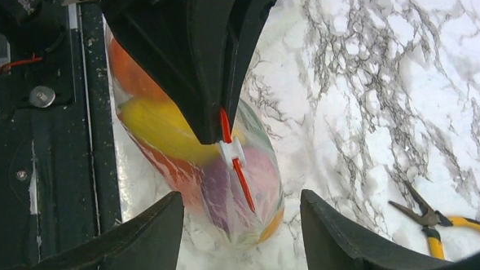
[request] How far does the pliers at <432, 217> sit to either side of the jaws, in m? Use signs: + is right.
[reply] 0.249
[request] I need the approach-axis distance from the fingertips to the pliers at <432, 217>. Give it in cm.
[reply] 12.9
